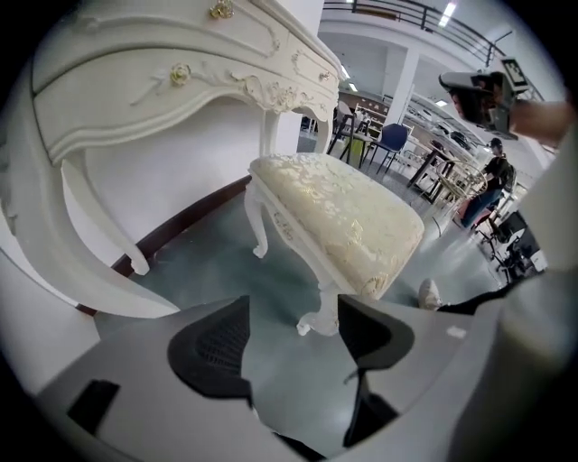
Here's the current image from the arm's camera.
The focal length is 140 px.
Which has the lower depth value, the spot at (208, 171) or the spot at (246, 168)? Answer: The spot at (208, 171).
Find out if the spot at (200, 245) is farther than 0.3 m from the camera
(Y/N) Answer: Y.
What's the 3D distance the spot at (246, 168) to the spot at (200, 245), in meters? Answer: About 0.578 m.
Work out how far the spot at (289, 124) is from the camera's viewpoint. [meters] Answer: About 1.016 m.
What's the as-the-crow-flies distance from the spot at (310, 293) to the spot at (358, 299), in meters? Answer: About 0.514 m.
